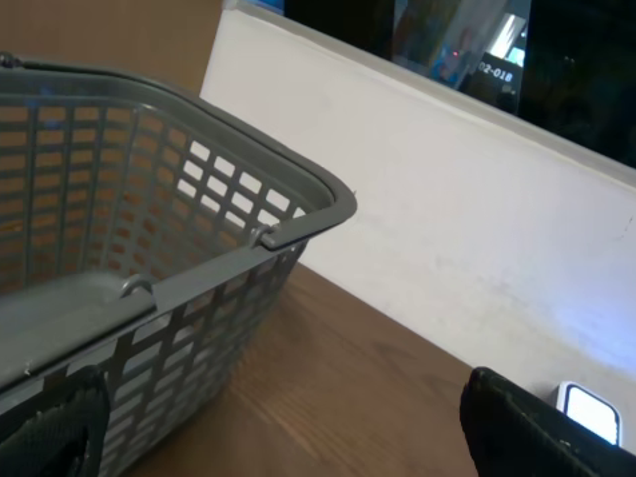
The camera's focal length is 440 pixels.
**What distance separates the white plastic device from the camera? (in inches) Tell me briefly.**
The white plastic device sits about 23.0 inches away.

